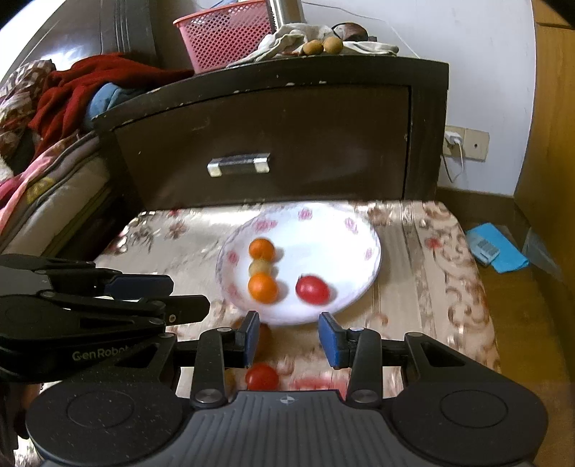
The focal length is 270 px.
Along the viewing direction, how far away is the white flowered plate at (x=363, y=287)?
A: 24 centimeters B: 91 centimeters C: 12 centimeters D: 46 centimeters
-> A
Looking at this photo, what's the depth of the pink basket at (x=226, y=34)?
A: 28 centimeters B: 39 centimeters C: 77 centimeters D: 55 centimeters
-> B
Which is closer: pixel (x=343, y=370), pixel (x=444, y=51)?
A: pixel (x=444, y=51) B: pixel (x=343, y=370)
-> B
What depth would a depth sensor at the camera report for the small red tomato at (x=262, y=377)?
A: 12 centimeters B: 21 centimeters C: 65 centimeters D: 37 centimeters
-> B
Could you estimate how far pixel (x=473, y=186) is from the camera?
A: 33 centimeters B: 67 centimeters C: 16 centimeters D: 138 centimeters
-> B
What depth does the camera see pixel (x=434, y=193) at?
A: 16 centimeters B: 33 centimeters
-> B
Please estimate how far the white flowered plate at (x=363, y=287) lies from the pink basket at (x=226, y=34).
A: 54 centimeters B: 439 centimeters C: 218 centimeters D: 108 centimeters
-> A
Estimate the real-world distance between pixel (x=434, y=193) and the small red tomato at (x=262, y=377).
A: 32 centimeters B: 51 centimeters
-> A
